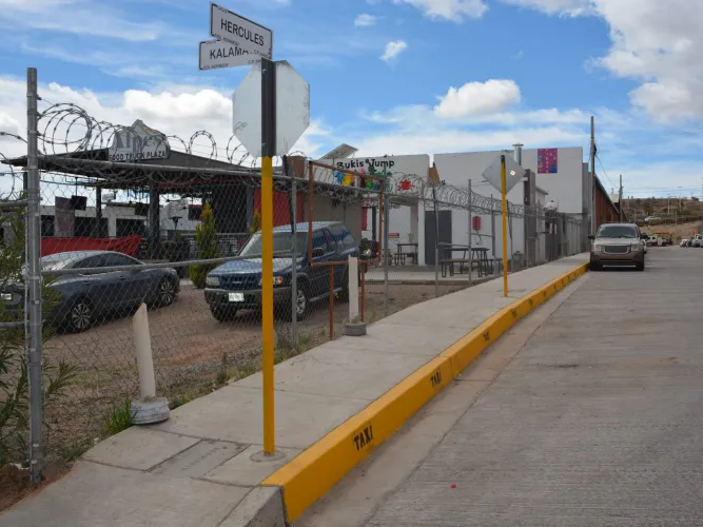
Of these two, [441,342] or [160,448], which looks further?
[441,342]

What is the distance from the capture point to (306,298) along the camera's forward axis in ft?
37.3

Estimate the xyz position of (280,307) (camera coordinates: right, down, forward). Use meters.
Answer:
(-1.07, 0.66, 10.36)

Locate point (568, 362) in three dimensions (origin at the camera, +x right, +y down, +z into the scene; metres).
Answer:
(2.62, 1.19, 8.20)

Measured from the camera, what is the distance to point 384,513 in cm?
406

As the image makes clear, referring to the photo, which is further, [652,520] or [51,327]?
[51,327]

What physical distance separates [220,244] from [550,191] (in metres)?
36.3

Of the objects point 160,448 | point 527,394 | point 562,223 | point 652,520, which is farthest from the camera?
point 562,223

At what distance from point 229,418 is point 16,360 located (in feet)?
5.31

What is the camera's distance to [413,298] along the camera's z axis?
15315 millimetres

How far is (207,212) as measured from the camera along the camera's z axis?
12.2 m

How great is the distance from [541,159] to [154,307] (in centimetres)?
3948

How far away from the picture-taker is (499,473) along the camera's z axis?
4613 mm

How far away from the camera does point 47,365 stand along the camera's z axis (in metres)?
4.96

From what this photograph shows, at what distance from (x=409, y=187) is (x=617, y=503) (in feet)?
73.7

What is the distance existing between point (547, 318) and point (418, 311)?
8.03 ft

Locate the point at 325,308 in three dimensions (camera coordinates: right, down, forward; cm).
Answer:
(-50, 85, 1299)

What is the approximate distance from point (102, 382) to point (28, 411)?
3102 millimetres

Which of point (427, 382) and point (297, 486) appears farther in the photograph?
point (427, 382)

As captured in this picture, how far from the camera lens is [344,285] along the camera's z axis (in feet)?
42.6

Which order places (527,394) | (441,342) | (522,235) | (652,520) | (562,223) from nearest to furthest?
(652,520) < (527,394) < (441,342) < (522,235) < (562,223)

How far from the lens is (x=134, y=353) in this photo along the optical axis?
857cm

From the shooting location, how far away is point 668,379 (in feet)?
23.1
